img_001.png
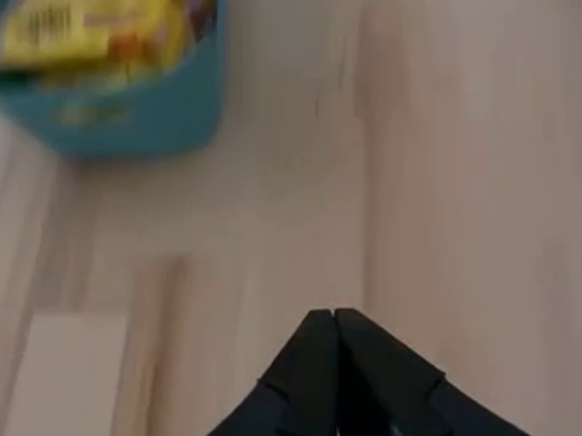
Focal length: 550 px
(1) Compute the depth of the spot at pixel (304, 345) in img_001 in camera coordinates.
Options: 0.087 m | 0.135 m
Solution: 0.087 m
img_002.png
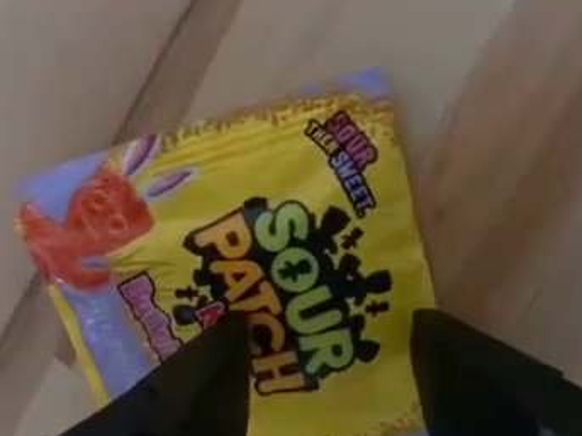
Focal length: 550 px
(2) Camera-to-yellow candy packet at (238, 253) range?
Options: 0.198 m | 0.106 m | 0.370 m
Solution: 0.106 m
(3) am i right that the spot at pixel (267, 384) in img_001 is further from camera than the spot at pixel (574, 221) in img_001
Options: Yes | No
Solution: No
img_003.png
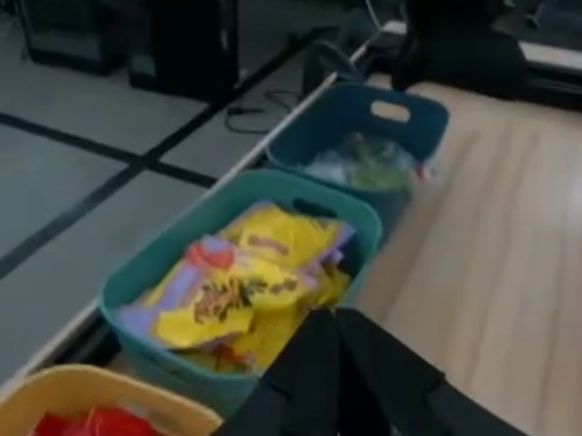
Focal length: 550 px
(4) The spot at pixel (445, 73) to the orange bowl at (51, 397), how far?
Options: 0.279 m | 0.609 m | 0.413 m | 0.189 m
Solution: 0.279 m
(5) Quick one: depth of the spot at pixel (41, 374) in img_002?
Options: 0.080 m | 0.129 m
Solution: 0.129 m
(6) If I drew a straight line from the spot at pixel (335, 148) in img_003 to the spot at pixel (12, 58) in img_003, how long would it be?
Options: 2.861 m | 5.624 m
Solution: 2.861 m
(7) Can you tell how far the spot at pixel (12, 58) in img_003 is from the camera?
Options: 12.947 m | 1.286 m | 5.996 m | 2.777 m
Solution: 2.777 m
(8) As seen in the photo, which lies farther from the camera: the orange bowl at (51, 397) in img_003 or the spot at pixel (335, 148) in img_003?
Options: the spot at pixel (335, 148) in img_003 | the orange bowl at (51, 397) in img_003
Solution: the spot at pixel (335, 148) in img_003
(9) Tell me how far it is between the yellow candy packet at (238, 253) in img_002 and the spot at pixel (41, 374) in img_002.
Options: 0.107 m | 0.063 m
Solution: 0.063 m
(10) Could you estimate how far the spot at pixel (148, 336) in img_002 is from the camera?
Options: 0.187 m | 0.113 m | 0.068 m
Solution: 0.113 m
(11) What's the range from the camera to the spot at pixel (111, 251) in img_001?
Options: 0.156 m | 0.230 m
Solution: 0.230 m
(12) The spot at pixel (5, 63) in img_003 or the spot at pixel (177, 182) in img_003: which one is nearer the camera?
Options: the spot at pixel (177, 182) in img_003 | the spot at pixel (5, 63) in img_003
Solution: the spot at pixel (177, 182) in img_003
